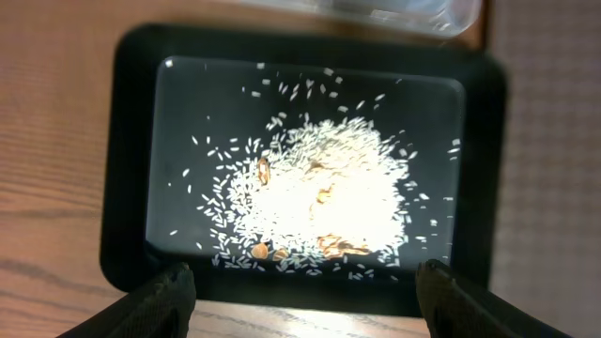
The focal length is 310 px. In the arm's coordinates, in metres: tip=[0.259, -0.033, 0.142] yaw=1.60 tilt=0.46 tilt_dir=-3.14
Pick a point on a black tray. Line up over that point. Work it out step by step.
Black tray: pixel (186, 67)
Going straight down, the gripper lands at: (299, 212)
Gap right in the picture ≈ -0.091 m
Gap up in the picture ≈ 0.116 m
Picture right, in the arm's axes = (cos(yaw), sin(yaw)) = (cos(1.60), sin(1.60)) = (-0.029, 1.000)
Picture up, in the arm's axes = (-sin(yaw), cos(yaw)) = (-1.000, -0.029)
Move = gap right × picture right + gap up × picture up = -0.091 × (-0.029, 1.000) + 0.116 × (-1.000, -0.029) = (-0.113, -0.094) m
Goal = tip + move = (0.259, -0.033) + (-0.113, -0.094) = (0.146, -0.127) m
Length of the move = √((-0.113)² + (-0.094)²) = 0.147 m
Already lined up (within 0.02 m)? 0.147 ≥ 0.02, so no
